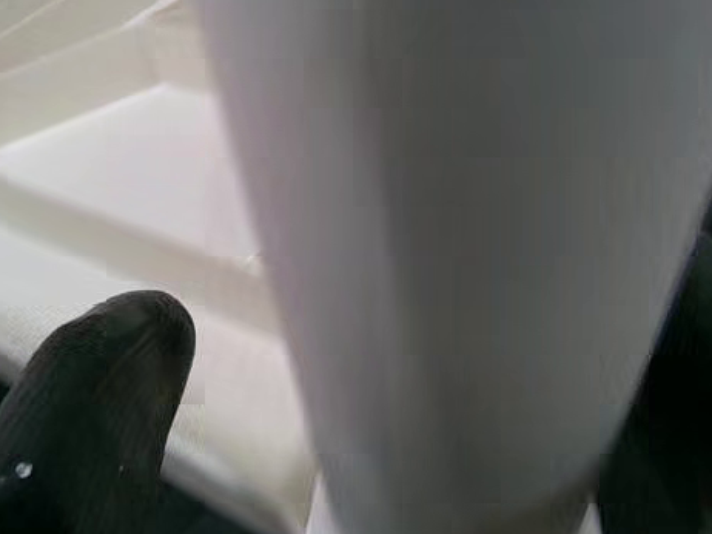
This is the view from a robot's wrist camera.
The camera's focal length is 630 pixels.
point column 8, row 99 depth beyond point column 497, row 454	0.19m
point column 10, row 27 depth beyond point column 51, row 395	0.22m
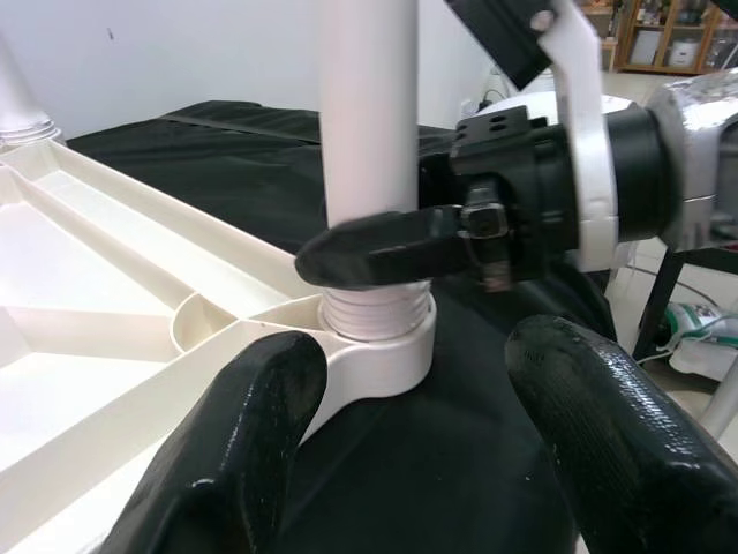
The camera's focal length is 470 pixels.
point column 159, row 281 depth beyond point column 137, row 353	0.04m
